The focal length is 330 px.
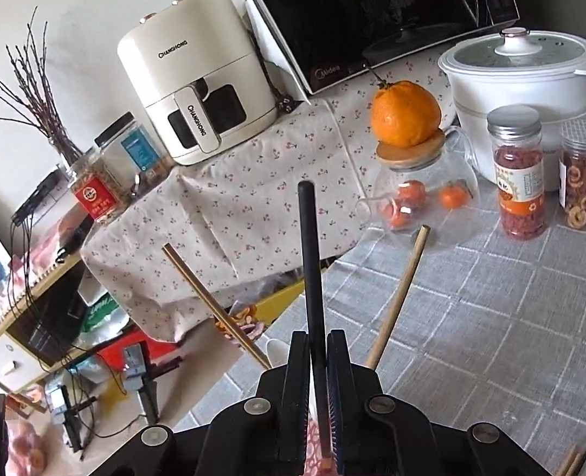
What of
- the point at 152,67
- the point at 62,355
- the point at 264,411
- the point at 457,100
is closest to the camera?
the point at 264,411

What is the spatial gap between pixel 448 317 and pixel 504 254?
0.105 m

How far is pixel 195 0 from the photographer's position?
1.435ft

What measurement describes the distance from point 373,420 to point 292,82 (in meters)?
0.548

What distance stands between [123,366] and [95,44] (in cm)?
90.1

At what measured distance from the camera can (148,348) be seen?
0.784m

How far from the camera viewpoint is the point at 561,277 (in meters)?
0.263

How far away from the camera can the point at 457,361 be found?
0.270 m

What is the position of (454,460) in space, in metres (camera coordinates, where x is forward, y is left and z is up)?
(0.058, -0.037, -0.051)

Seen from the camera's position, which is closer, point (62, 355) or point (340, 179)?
point (340, 179)

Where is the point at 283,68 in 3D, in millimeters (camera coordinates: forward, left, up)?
(509, 21, 284)

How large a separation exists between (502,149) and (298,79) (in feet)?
1.074

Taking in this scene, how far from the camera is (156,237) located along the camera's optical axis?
2.057 feet

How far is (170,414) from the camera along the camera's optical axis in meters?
0.716

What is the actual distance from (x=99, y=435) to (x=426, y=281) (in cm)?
102.7

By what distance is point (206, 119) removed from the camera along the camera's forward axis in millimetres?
484

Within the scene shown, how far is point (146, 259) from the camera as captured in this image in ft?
2.126

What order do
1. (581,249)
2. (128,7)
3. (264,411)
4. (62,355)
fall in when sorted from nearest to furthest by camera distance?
(264,411) → (581,249) → (128,7) → (62,355)

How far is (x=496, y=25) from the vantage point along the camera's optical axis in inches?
17.06

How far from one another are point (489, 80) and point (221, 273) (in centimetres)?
57.0

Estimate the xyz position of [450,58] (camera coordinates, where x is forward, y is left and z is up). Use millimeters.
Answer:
(367, -205, 246)

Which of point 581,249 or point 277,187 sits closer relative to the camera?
point 581,249

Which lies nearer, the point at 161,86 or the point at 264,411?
the point at 264,411
